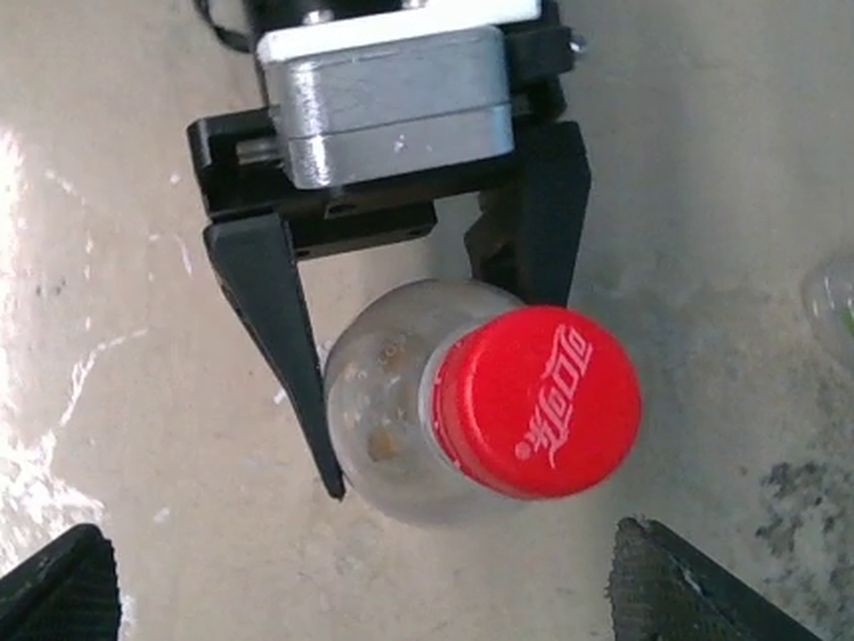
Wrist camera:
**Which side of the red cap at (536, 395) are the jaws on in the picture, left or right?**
left

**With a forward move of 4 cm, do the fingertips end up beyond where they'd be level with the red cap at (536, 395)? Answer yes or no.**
yes

